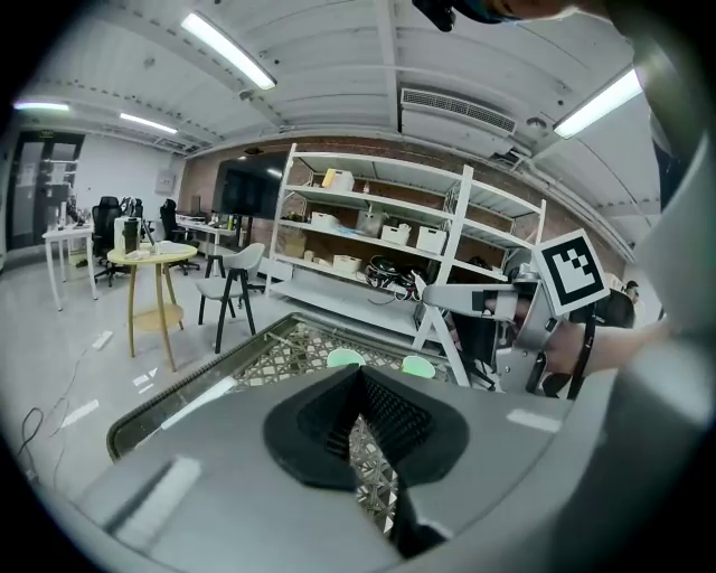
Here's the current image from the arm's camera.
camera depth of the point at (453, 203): 188cm
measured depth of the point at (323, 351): 47cm
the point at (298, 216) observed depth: 189cm
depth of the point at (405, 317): 216cm
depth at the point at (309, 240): 251cm
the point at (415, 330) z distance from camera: 186cm
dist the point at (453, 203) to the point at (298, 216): 195cm
